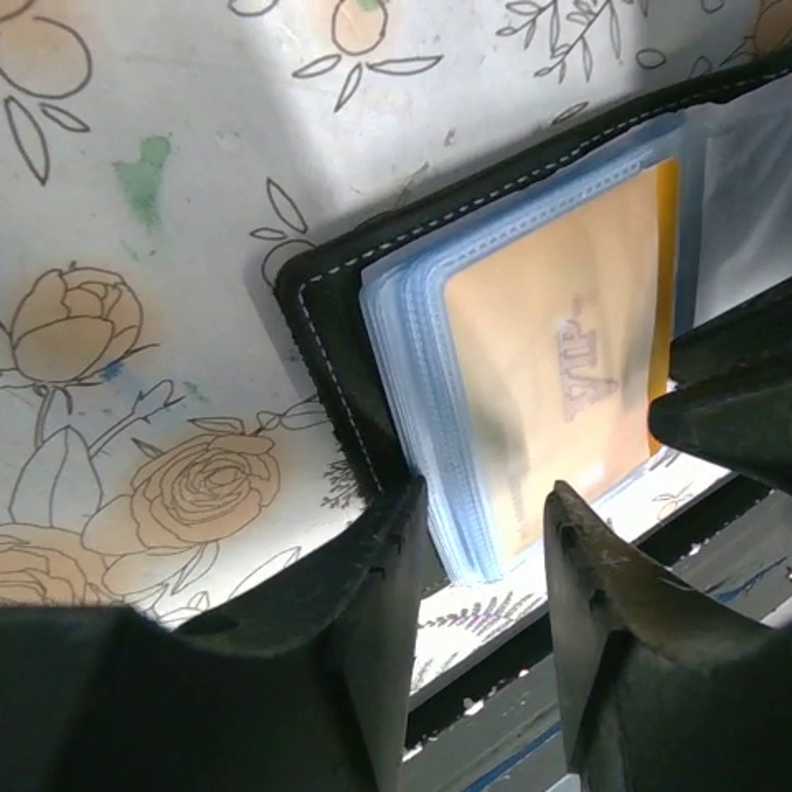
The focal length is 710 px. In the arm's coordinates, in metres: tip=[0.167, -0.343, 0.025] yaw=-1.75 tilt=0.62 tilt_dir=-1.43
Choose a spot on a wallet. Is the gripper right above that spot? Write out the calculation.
Wallet: at (335, 314)
Going straight down, the gripper lands at: (468, 478)
Offset right in the image ≈ -0.022 m
Offset up in the image ≈ 0.047 m
Image right, in the arm's axes = (cos(yaw), sin(yaw)) = (cos(-1.75), sin(-1.75)) = (-0.178, -0.984)
Image up, in the arm's axes = (-sin(yaw), cos(yaw)) = (0.984, -0.178)
Move = offset right * image right + offset up * image up = -0.022 * (-0.178, -0.984) + 0.047 * (0.984, -0.178) = (0.050, 0.013) m
Target = tip + move = (0.167, -0.343) + (0.050, 0.013) = (0.217, -0.330) m
Length of the move = sqrt(0.050^2 + 0.013^2) = 0.052 m
Lined up (within 0.02 m)? 0.052 >= 0.02, so no
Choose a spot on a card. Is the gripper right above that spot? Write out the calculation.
Card: at (556, 355)
Going straight down, the gripper lands at: (468, 478)
Offset right in the image ≈ 0.023 m
Offset up in the image ≈ 0.024 m
Image right, in the arm's axes = (cos(yaw), sin(yaw)) = (cos(-1.75), sin(-1.75)) = (-0.178, -0.984)
Image up, in the arm's axes = (-sin(yaw), cos(yaw)) = (0.984, -0.178)
Move = offset right * image right + offset up * image up = 0.023 * (-0.178, -0.984) + 0.024 * (0.984, -0.178) = (0.020, -0.027) m
Target = tip + move = (0.167, -0.343) + (0.020, -0.027) = (0.187, -0.370) m
Length of the move = sqrt(0.020^2 + (-0.027)^2) = 0.034 m
Lined up (within 0.02 m)? 0.034 >= 0.02, so no
